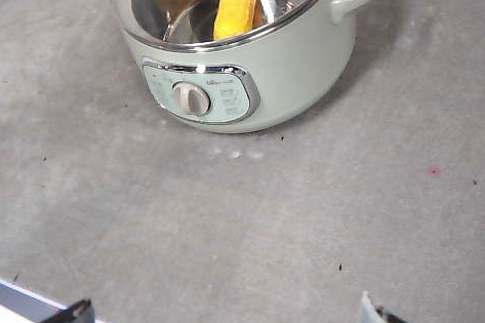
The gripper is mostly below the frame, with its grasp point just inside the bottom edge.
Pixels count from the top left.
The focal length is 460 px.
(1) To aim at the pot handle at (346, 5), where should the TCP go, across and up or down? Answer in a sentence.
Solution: The offset is 3.9 inches to the right and 4.0 inches up.
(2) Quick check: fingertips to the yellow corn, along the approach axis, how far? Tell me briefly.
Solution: 17.2 inches more.
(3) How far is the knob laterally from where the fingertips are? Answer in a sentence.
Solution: I'd say 1.6 inches to the left.
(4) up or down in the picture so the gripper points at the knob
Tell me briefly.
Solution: Should be up.
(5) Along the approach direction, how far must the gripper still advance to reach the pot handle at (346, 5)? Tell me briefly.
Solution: Still 13.4 inches.
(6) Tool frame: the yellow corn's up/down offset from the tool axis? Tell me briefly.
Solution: Roughly 3.8 inches up.
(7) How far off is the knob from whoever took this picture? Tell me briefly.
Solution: Approximately 17.7 inches.
